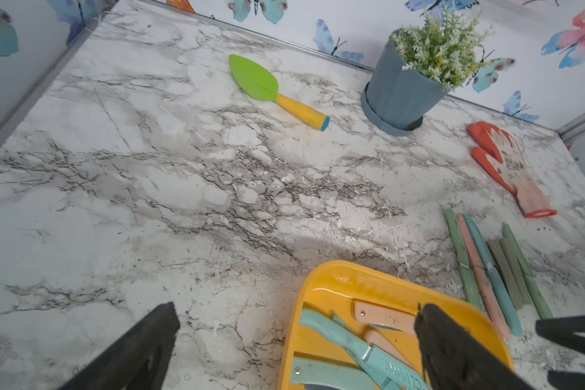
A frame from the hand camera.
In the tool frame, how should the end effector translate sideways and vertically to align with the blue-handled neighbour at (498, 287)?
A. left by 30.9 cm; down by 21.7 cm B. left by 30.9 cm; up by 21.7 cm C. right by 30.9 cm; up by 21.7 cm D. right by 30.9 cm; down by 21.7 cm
D
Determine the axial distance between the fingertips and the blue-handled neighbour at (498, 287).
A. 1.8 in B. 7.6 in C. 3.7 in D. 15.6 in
B
